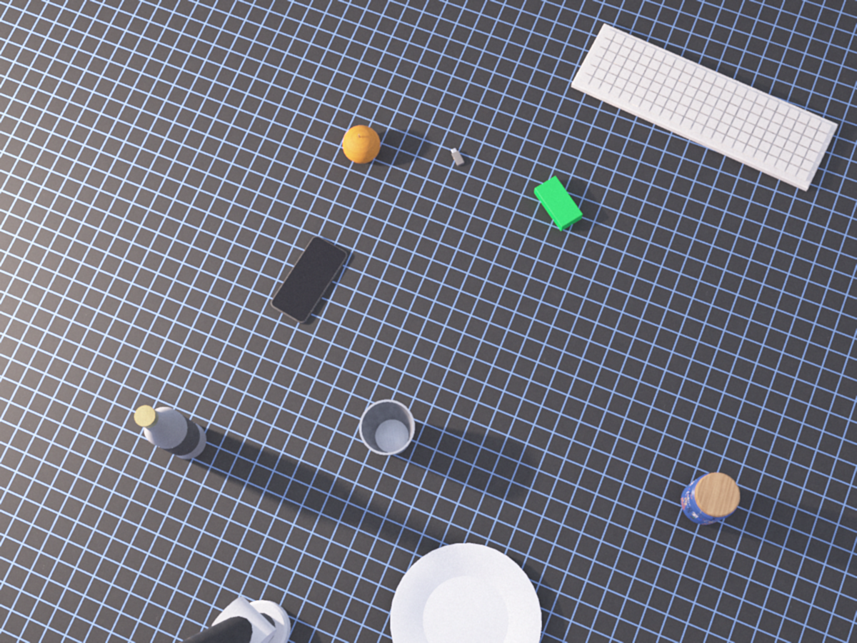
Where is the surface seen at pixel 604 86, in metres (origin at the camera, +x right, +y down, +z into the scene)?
(0.303, -0.404, 1.886)

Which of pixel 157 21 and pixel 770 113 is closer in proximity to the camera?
pixel 770 113

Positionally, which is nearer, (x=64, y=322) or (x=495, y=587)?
(x=495, y=587)

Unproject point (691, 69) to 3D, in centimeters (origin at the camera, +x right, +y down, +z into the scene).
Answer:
(45.3, -43.3, 188.5)

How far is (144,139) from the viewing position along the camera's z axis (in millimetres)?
1927

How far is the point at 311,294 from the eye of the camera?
182.7 cm

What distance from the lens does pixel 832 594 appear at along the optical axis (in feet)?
5.46

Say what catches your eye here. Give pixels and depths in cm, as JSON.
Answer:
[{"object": "bottle", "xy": [171, 431], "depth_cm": 162.5}, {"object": "keyboard", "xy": [705, 106], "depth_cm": 186.5}]

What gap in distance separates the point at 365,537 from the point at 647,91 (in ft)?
2.92

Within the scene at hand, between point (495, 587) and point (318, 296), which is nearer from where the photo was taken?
point (495, 587)

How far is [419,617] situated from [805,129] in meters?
1.03

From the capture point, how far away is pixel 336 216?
186.9cm

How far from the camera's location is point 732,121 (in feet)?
6.10

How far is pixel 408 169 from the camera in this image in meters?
1.88

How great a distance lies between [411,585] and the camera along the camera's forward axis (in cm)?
169.0

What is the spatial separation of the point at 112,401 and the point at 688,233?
99.5 centimetres

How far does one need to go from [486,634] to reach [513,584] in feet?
0.28

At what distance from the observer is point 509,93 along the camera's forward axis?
191.1 cm
